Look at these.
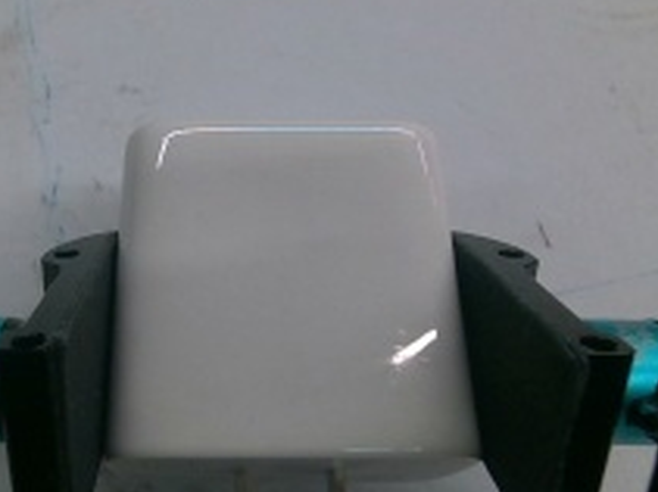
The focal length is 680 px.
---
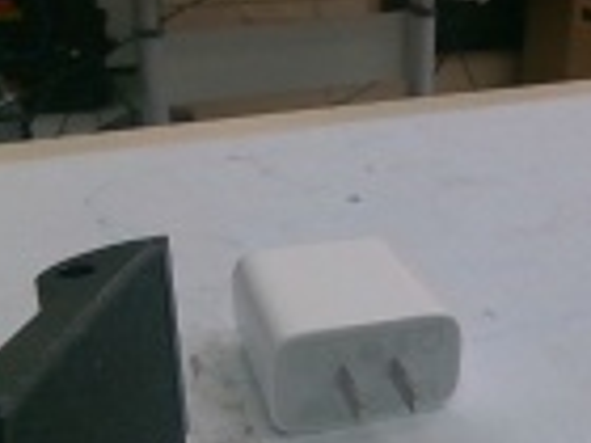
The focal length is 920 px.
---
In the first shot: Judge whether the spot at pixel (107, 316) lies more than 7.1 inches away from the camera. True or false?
false
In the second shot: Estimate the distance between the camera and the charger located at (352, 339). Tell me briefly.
Depth: 8.3 inches.
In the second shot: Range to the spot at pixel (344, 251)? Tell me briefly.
Somewhere near 9.8 inches.
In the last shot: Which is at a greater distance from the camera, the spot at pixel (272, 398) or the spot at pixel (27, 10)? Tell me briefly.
The spot at pixel (27, 10) is deeper.
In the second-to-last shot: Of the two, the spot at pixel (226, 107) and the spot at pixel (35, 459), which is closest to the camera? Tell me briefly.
The nearer one is the spot at pixel (35, 459).
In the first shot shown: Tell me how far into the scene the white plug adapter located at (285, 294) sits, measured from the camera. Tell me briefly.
Depth: 3.1 inches.
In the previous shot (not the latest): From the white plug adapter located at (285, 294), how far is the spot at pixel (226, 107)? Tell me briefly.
Estimated: 2.8 inches.
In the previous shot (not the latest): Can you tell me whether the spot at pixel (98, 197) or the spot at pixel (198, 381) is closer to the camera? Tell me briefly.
The spot at pixel (198, 381) is closest.
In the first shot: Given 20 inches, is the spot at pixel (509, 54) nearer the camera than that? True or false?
true
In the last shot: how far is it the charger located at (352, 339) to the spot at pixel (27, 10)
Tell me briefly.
About 108.0 inches apart.
